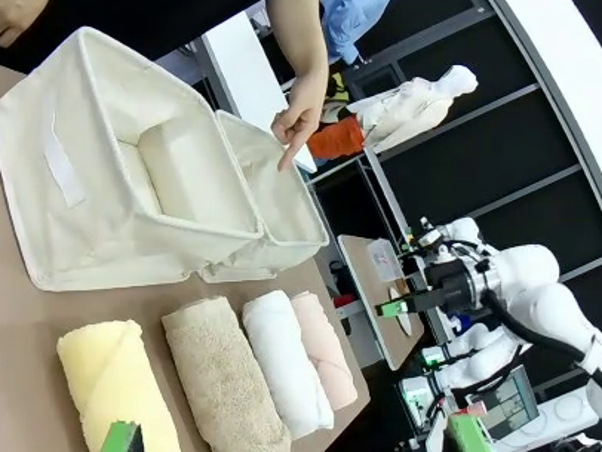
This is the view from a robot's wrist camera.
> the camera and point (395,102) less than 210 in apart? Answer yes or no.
Yes
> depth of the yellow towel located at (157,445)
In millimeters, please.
Around 396 mm.
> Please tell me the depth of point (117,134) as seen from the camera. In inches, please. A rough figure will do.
The depth is 26 in.
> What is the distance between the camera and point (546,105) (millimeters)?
Depth: 3942 mm.
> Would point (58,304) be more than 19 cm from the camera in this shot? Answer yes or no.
Yes
